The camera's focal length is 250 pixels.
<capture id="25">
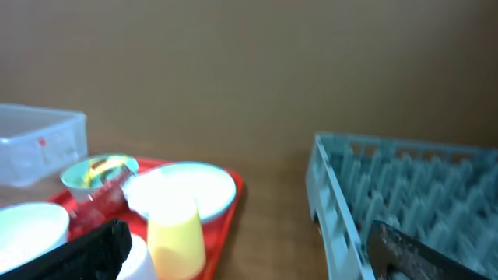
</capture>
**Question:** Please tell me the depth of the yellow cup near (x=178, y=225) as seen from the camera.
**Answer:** 28.2cm

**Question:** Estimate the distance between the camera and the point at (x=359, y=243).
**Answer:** 24.5cm

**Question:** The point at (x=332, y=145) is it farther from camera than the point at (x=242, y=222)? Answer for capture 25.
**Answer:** Yes

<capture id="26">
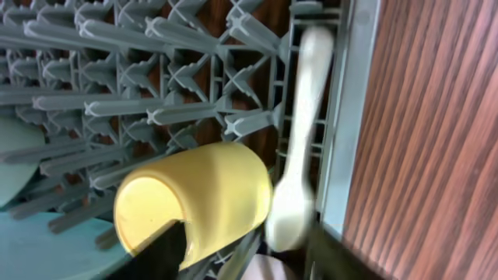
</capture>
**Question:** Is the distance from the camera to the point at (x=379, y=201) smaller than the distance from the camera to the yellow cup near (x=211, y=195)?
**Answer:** No

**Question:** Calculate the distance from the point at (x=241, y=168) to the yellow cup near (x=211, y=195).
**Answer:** 3.1cm

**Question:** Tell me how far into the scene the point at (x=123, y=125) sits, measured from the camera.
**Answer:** 25.8cm

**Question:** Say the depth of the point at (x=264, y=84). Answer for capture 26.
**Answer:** 21.1cm

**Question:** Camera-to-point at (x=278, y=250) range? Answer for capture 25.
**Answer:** 36.2cm

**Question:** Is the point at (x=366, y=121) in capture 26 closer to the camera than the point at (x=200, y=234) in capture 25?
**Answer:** Yes

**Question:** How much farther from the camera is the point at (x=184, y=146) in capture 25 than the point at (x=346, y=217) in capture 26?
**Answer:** 46.3cm

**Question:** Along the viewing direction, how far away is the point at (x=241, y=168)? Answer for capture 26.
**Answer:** 15.6cm

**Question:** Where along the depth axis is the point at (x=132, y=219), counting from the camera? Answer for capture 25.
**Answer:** 39.7cm

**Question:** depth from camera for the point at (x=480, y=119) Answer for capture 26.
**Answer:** 17.8cm

